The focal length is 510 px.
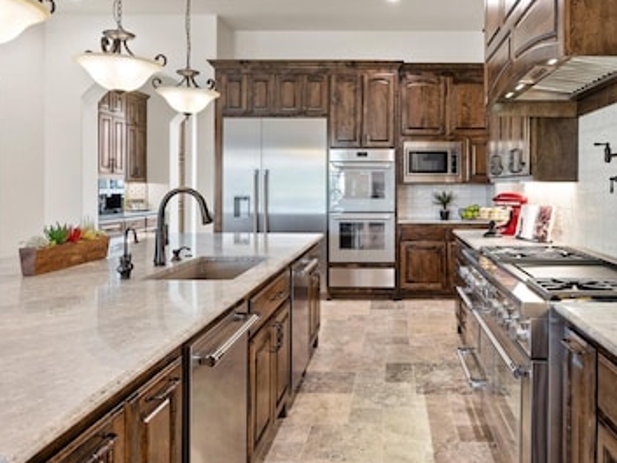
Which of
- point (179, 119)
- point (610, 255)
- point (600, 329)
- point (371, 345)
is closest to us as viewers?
point (600, 329)

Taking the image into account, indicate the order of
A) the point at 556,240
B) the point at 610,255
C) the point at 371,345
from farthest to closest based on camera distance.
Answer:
the point at 371,345
the point at 556,240
the point at 610,255

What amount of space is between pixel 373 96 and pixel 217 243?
2994 mm

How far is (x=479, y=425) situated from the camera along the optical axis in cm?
285

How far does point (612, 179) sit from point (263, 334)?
187cm

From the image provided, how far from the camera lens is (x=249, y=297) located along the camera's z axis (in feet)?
7.14

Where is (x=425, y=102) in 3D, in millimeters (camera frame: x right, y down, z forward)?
(1375, -1517, 5763)

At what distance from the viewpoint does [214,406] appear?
5.92 ft

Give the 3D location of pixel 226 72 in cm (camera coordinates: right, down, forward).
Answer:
(-90, -181, 588)

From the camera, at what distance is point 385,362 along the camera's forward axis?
3910 mm

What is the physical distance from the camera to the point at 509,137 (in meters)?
3.75

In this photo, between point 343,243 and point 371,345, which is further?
point 343,243

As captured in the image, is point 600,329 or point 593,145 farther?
point 593,145

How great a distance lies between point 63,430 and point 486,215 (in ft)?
13.3

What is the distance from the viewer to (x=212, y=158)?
603cm

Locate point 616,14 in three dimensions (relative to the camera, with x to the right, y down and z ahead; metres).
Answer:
(1.02, -0.72, 1.51)

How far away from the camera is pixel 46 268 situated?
2435mm

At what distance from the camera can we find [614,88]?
2.37m

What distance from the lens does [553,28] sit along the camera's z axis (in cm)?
163

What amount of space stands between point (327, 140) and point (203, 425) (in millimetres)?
4407

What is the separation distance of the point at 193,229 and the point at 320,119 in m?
3.30

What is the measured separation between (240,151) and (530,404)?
4.63 metres

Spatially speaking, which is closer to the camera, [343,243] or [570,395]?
[570,395]
